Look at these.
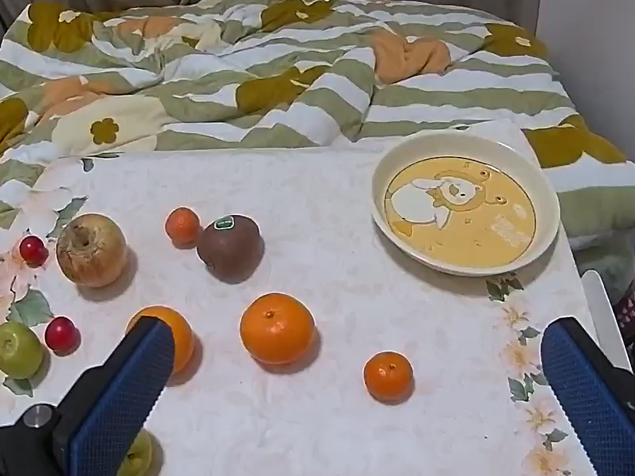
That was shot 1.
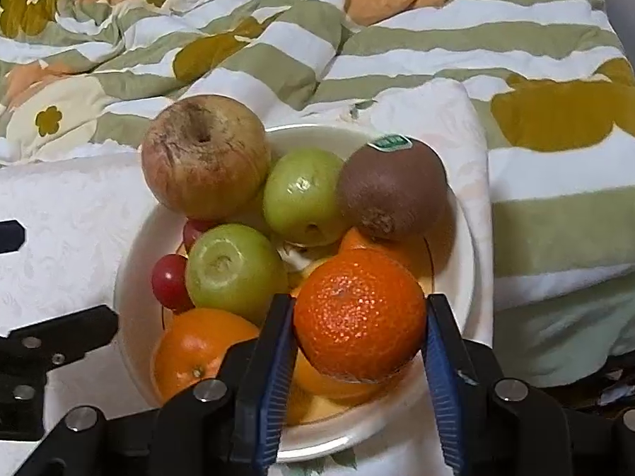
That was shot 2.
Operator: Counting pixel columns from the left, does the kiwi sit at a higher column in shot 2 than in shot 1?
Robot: Yes.
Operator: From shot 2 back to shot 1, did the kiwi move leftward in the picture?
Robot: Yes.
